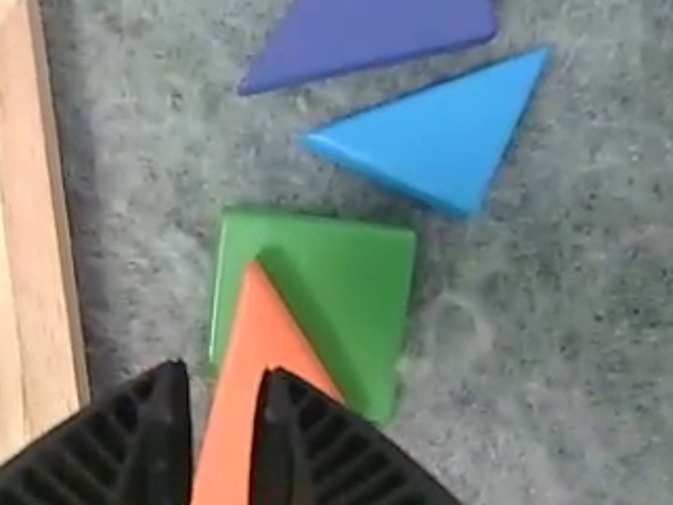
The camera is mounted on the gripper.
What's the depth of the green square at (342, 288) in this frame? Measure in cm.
Approximately 17.3 centimeters
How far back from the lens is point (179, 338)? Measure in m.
Approximately 0.180 meters
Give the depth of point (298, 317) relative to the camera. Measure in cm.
Approximately 17.2 centimeters
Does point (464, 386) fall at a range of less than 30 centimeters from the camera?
Yep
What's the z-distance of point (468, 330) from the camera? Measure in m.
Approximately 0.184 meters
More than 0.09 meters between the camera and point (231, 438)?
Yep
